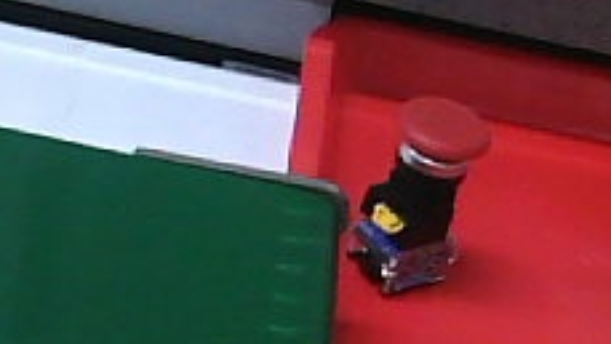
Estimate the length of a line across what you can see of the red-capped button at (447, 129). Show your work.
Physical size ≈ 3.4 cm
Endpoints: (404, 129), (489, 129)
Apparent size = 489 − 404 = 85 px
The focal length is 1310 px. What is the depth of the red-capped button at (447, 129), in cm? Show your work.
Depth = focal length × physical size ÷ apparent size = 1310 × 3.4 ÷ 85 = 52.4 cm
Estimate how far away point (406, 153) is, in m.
0.503
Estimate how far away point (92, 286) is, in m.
0.414
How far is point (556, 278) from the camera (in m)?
0.568
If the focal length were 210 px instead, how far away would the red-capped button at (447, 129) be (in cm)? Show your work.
Depth = focal length × physical size ÷ apparent size = 210 × 3.4 ÷ 85 = 8.4 cm
